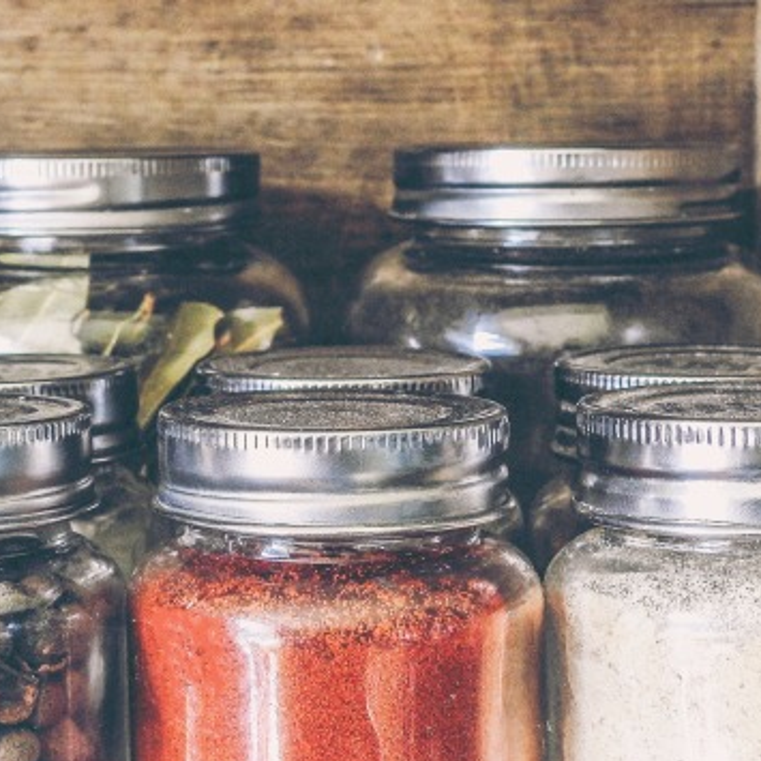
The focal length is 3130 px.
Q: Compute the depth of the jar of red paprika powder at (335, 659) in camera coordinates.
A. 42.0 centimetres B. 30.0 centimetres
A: A.
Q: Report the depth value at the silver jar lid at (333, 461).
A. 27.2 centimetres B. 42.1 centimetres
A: B.
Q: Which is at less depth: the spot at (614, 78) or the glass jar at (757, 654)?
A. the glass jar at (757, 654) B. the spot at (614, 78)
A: A.
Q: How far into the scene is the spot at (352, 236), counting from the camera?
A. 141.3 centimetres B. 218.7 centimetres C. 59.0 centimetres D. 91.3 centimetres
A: C.
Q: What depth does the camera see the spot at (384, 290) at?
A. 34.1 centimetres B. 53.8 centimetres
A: B.
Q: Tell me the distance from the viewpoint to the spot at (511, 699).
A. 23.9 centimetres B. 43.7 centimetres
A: B.
